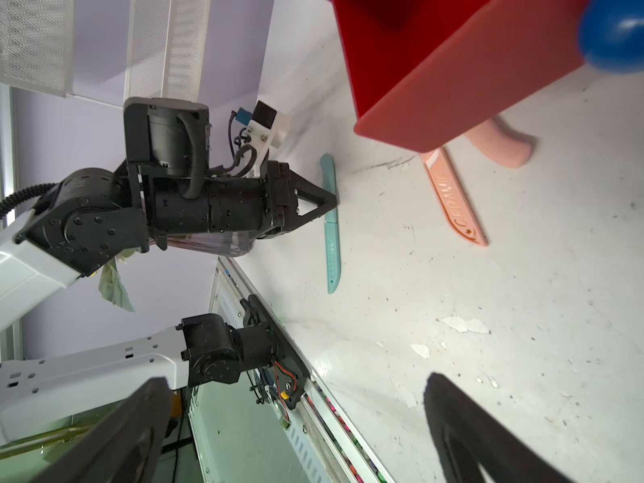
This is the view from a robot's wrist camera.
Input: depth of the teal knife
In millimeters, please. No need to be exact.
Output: 358
